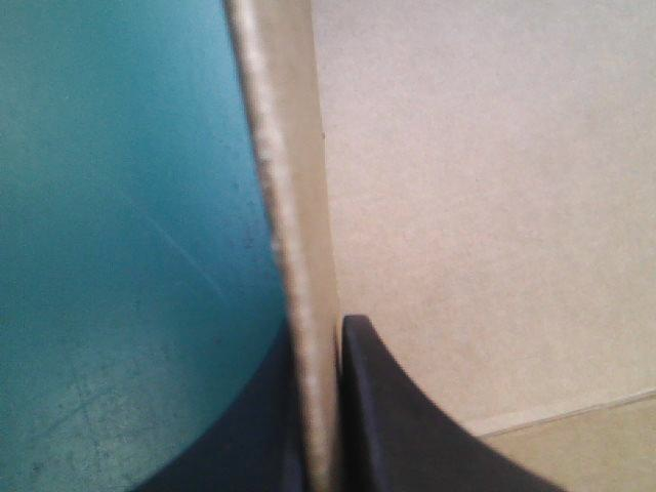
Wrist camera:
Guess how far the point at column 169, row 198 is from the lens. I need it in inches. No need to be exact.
The camera is 11 in from the point at column 169, row 198.
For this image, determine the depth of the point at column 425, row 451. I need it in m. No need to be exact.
0.07 m from the camera.
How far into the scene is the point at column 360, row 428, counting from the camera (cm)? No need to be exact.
Close to 8 cm.
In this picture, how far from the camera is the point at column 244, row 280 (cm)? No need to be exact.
27 cm.
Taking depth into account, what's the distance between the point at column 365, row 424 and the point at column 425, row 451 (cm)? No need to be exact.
I get 1 cm.
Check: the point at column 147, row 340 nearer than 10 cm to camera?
no
